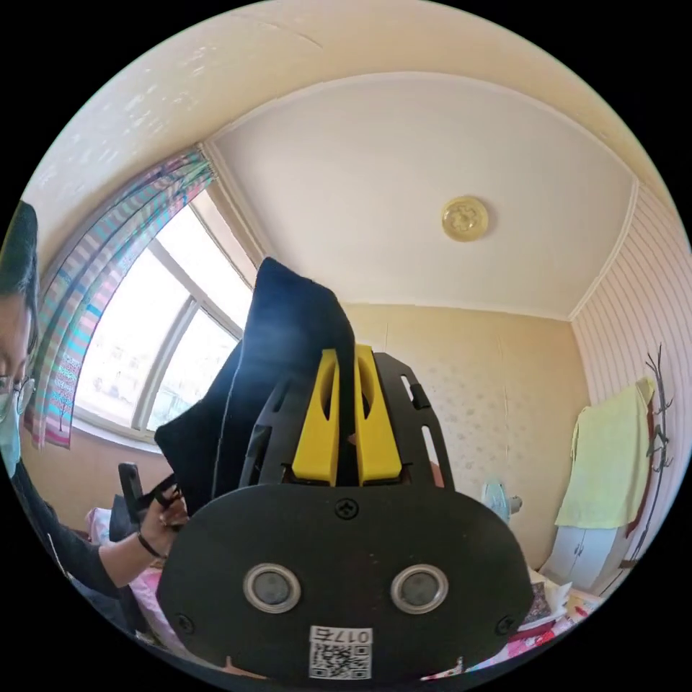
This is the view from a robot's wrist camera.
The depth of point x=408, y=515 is 0.042 metres.
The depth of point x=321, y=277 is 2.296 metres.
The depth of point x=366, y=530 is 0.039 metres.
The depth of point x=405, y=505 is 0.044 metres.
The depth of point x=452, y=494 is 0.045 metres.
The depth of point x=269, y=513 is 0.042 metres.
